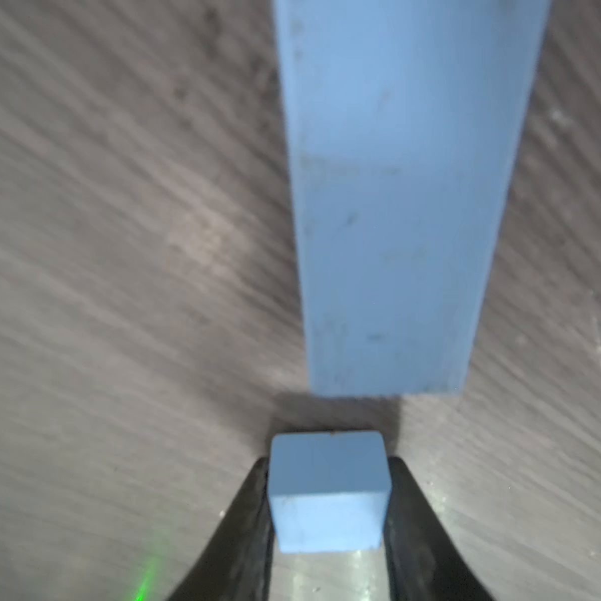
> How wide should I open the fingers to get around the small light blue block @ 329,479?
about 2.9 cm
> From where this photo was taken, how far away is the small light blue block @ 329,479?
about 8.1 cm
